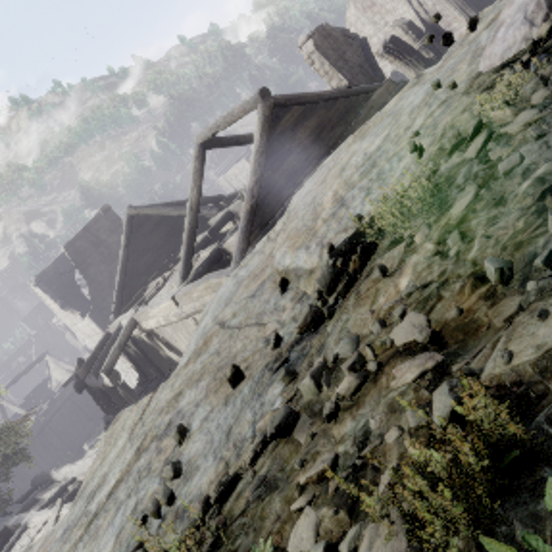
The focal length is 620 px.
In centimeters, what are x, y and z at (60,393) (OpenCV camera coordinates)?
(-1584, 824, 4488)

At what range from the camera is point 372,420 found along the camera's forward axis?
79.7 inches

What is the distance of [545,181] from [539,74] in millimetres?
1065

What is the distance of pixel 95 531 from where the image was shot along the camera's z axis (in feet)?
11.8

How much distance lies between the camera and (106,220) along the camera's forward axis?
38.0 metres

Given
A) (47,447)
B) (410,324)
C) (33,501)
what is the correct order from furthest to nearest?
(47,447), (33,501), (410,324)

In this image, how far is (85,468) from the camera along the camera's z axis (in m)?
21.0

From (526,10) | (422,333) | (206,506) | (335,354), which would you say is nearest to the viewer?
(422,333)

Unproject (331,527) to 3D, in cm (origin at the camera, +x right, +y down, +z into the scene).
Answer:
(13, 64, 181)

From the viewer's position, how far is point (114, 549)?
10.6ft

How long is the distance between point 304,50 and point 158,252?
12272mm

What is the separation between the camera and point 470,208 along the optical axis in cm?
262

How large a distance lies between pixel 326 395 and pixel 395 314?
0.42 meters

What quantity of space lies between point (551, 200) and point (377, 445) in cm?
99

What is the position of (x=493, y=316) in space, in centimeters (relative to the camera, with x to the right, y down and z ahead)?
(61, 9, 194)

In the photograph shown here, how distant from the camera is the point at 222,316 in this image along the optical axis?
4940 mm

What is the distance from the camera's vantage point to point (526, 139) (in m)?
2.71

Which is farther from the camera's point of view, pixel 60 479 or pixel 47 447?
pixel 47 447

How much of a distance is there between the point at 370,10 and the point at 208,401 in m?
37.6

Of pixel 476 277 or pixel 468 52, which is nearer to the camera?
pixel 476 277

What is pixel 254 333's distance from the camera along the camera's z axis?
13.5ft

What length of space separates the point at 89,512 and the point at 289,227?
7.98 ft

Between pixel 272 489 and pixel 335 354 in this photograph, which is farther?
pixel 335 354
